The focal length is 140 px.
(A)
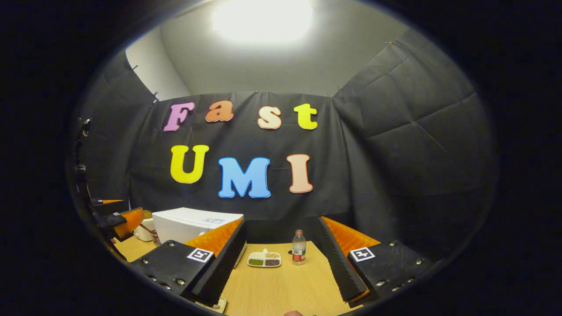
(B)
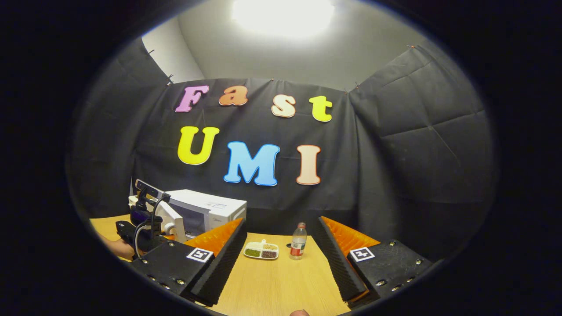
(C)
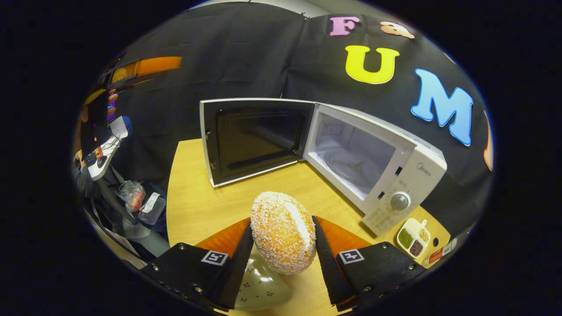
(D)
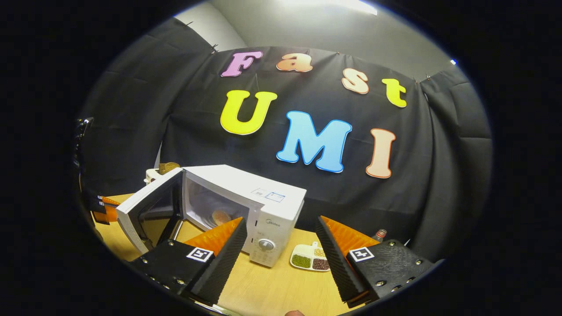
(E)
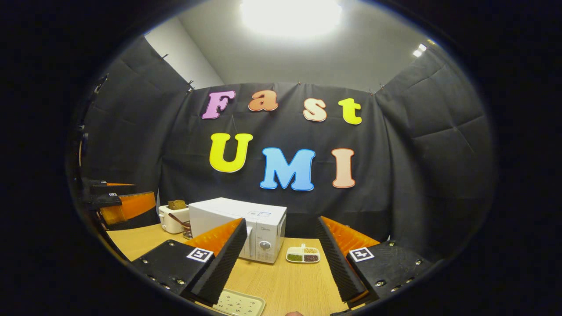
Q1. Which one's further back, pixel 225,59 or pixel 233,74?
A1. Pixel 233,74

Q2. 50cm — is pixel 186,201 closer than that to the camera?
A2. Nope

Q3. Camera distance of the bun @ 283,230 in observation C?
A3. 10.5cm

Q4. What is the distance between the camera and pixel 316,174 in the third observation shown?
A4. 47.5cm

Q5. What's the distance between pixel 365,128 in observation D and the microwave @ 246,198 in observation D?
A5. 67.1cm

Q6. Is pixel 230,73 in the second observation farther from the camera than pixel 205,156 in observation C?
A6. Yep

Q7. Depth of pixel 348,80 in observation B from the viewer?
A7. 192.6cm

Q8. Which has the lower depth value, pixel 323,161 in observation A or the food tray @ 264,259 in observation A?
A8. The food tray @ 264,259 in observation A

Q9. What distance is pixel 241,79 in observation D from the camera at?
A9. 79.4cm

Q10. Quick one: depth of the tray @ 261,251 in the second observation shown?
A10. 48.7cm

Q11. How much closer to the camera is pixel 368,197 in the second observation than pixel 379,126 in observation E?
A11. 19.2cm

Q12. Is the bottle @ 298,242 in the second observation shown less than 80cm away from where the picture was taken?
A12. Yep

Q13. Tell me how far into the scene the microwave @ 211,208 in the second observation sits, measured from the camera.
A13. 46.1cm

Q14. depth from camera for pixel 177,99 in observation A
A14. 105.1cm

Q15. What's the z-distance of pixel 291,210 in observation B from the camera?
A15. 82.7cm

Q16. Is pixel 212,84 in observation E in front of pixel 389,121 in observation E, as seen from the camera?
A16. Nope

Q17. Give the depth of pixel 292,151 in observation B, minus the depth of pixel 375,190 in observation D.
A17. 33.1cm

